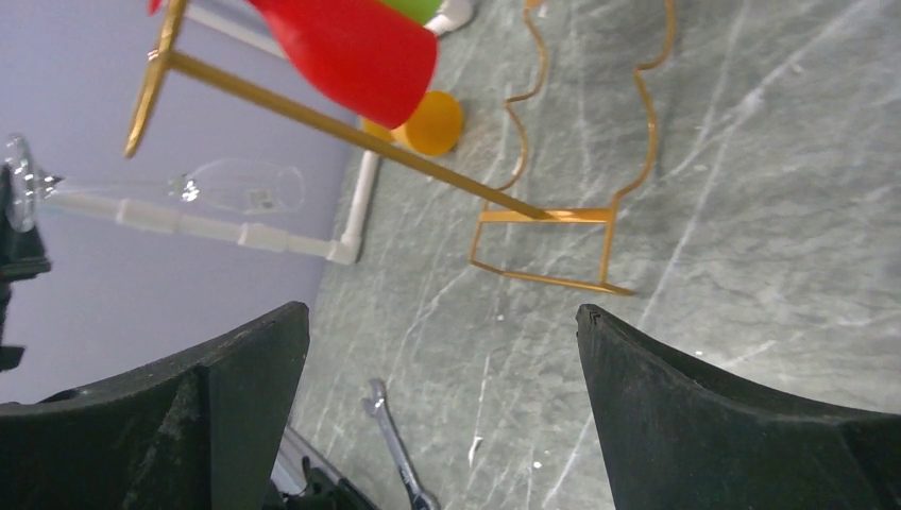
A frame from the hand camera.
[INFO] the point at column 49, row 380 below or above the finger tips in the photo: below
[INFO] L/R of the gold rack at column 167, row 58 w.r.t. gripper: left
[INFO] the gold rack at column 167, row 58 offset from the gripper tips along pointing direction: 0.103 m
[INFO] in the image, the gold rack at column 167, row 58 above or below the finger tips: above
